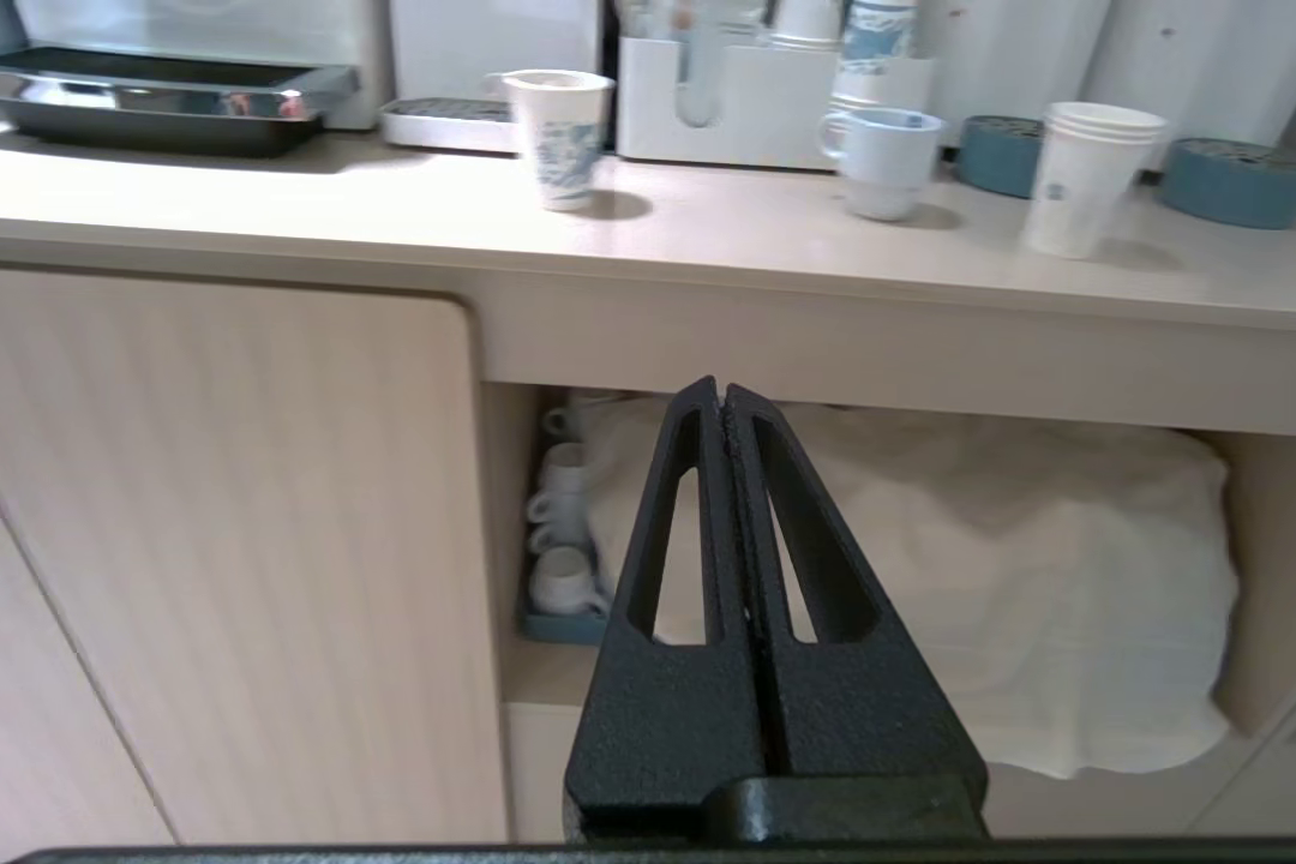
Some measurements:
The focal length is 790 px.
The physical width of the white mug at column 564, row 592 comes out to 7.3 cm.
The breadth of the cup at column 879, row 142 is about 7.5 cm.
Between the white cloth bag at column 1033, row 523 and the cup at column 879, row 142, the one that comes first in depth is the cup.
